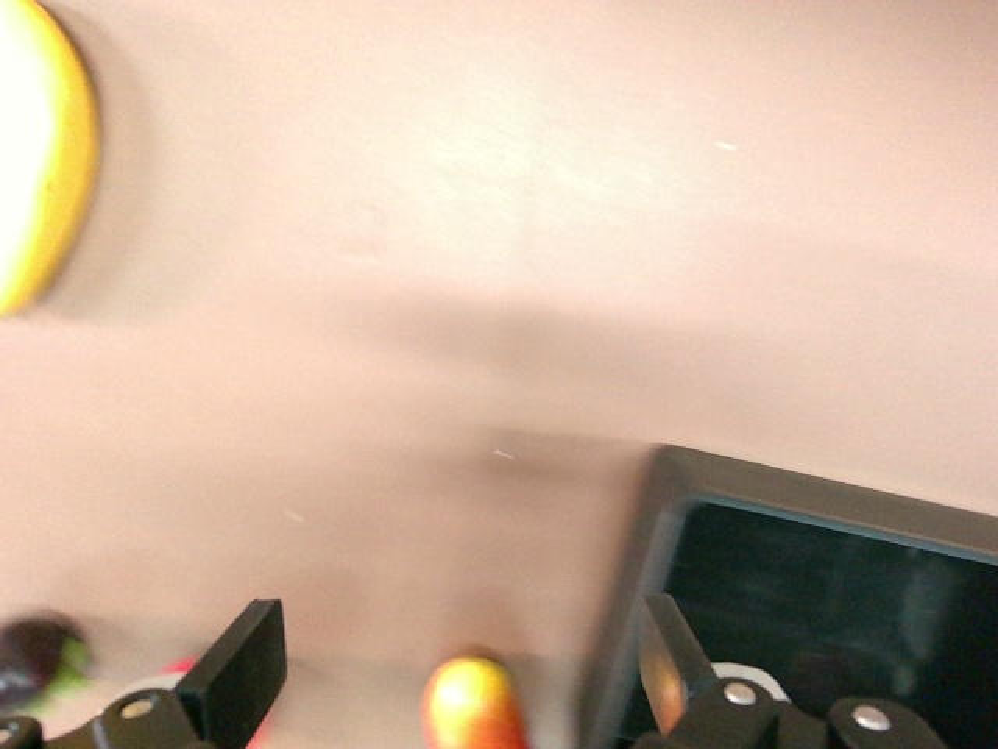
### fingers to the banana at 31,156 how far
My estimate: 350 millimeters.

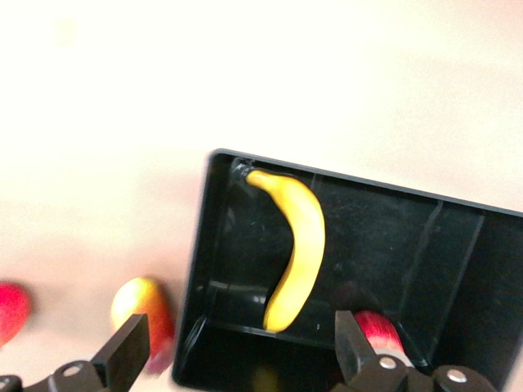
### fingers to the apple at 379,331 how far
My estimate: 241 millimeters.

